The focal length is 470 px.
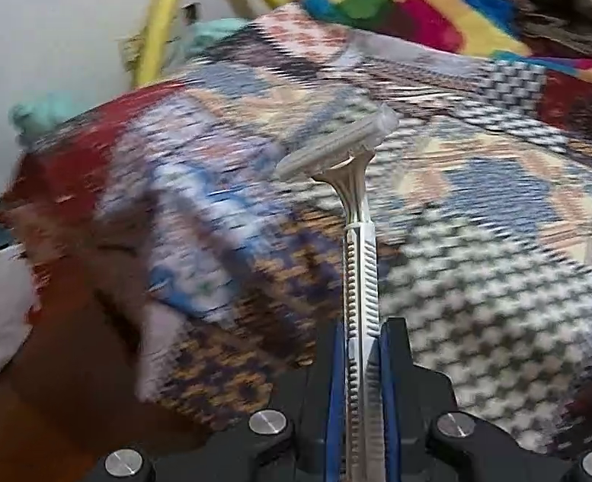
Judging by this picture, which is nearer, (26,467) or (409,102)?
(409,102)

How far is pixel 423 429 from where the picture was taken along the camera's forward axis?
0.256 ft

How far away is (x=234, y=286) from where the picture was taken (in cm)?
42.3

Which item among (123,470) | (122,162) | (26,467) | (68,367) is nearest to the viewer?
(123,470)

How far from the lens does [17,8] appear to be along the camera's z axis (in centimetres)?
85.3

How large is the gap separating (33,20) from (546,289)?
3.827 ft

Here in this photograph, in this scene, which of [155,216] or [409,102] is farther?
[409,102]

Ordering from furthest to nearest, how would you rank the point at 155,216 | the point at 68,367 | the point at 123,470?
the point at 68,367 → the point at 155,216 → the point at 123,470

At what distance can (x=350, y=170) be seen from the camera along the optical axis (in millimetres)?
132

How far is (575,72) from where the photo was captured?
0.574 metres

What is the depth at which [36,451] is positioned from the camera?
2.336 feet

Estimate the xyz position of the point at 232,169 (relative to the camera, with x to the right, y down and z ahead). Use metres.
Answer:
(-0.062, -0.068, 0.446)

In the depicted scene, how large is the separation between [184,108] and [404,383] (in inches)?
18.20

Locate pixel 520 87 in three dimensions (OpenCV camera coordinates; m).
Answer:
(0.337, -0.235, 0.627)

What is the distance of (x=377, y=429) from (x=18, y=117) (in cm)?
100.3

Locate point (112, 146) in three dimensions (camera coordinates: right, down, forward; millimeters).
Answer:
(-197, -96, 463)

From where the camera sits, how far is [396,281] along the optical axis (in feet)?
1.301

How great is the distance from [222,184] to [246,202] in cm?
2.9

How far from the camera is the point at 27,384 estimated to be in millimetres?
801

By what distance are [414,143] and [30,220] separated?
1.680ft

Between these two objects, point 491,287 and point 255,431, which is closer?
point 255,431

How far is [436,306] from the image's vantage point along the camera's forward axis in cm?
38.4

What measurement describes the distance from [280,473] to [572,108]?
0.706 meters
